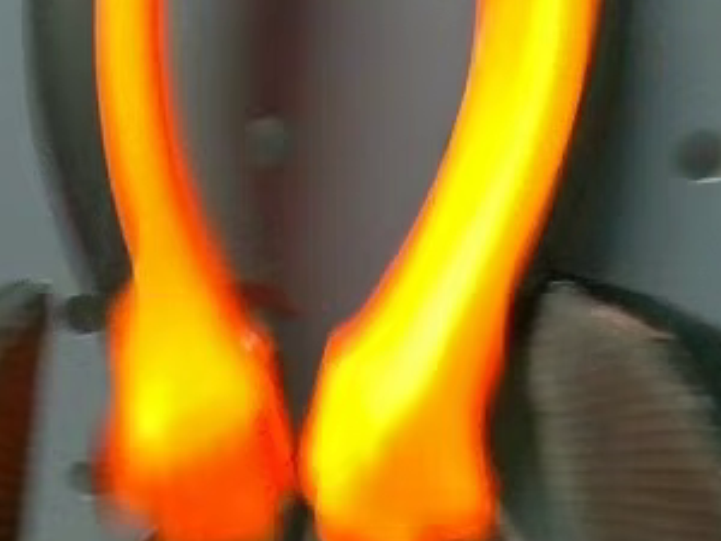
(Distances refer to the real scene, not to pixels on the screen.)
distance between the spot at (582, 491) and the spot at (270, 44):
2.7 inches.
spatial distance the spot at (155, 417) to the spot at (561, 106):
2.0 inches.
range to the spot at (561, 106):
3.7 inches.
d_depth(the spot at (270, 44), the spot at (666, 369)):
1.7 inches.
the spot at (688, 407) observed depth:
3.1 inches.
the spot at (116, 157) depth (from camera):
3.6 inches.
the spot at (116, 157) to the spot at (666, 369) dist:
2.1 inches.
range to the spot at (582, 491):
3.6 inches.
